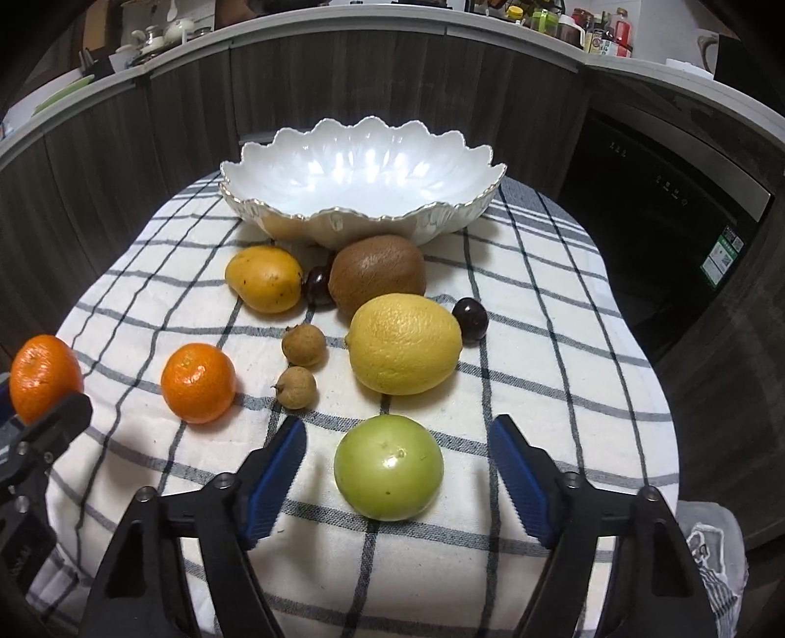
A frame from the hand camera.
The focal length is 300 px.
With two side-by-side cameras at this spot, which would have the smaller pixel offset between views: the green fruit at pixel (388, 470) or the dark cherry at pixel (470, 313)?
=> the dark cherry
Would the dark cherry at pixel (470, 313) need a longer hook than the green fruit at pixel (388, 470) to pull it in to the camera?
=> yes
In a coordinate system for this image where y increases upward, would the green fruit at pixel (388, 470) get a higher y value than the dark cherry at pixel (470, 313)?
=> no
